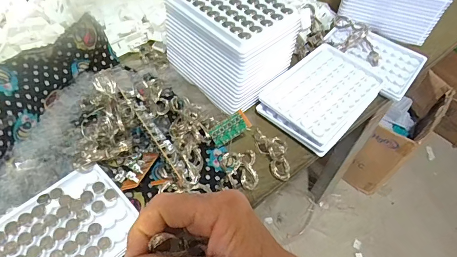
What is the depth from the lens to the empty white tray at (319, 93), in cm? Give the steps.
Edges: (351, 55), (285, 131)
True size parallel to the image plane ≈ 12.2 cm
Apparent size = √((351 - 285)² + (131 - 55)²) = 101 px
Focal length ≈ 340 px
Distance from the camera = focal length × true size / apparent size = 340 × 12.2 / 101 = 41.1 cm
